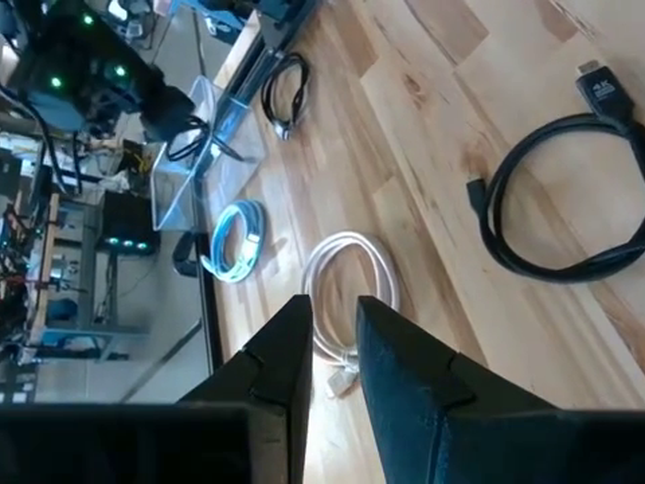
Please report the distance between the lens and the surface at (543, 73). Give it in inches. Approximately 13.6 in.
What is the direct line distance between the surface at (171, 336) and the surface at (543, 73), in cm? Roughly 320.4 cm in a straight line.
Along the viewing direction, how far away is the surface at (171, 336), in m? Roughly 3.154 m from the viewpoint.
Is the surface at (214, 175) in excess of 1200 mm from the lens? No
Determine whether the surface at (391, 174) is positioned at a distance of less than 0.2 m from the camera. No
